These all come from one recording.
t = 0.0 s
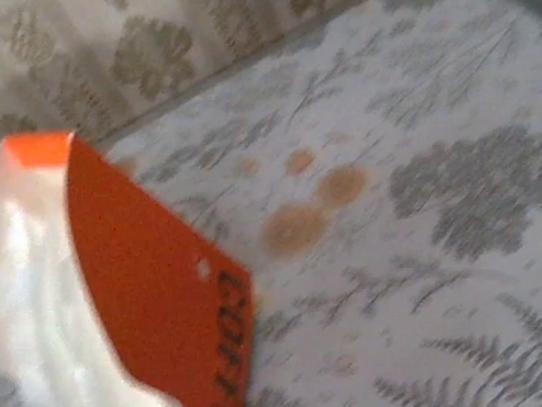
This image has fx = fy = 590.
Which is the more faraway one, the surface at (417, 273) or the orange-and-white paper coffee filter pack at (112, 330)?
the surface at (417, 273)

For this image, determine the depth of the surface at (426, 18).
43.4 cm

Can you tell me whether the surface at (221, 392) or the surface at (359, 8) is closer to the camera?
the surface at (221, 392)

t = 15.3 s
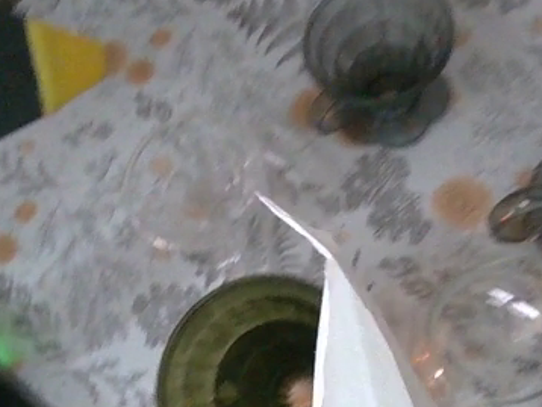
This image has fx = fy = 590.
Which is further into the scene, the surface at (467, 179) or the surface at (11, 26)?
the surface at (467, 179)

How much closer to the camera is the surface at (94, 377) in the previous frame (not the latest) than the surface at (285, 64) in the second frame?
30.4 cm

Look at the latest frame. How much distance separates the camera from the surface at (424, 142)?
46.1 cm

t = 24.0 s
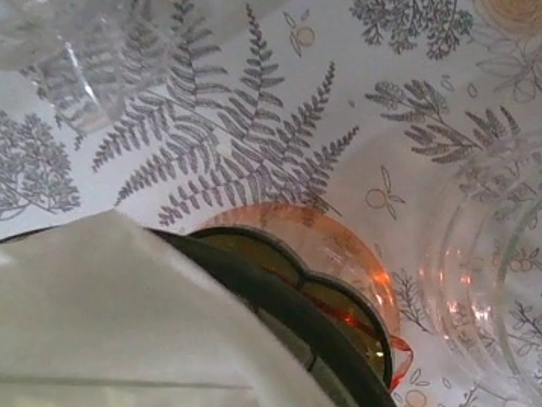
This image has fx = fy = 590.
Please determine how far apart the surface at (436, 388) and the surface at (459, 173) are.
9.1 cm

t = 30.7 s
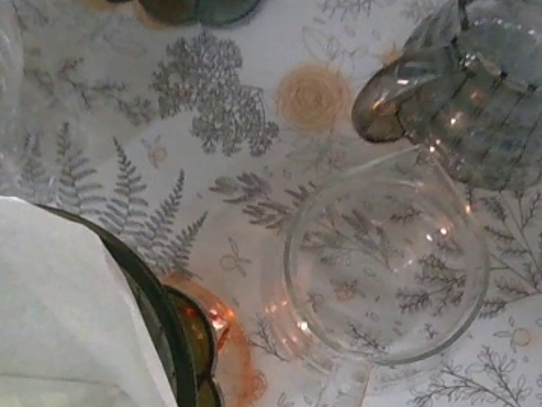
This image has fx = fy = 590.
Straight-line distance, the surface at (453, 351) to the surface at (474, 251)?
5.5 cm

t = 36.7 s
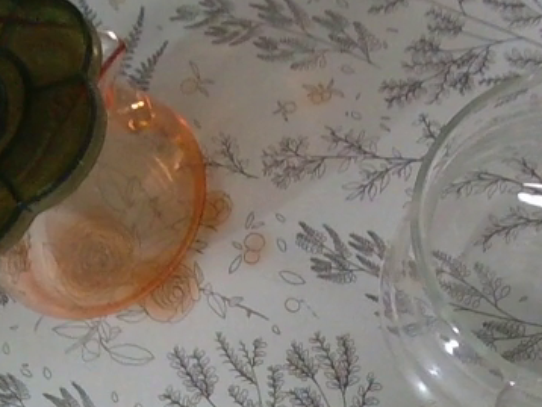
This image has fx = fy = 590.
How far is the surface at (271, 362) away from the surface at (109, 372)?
7.0 cm

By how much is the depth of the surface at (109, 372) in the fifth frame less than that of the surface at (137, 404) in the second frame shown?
20.6 cm

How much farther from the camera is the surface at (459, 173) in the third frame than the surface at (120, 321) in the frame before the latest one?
9.7 cm

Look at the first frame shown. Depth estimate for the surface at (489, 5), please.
41.9 cm

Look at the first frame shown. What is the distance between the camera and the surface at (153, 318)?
23.8 cm

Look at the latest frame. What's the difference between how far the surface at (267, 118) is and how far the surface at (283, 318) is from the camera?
3.7 cm

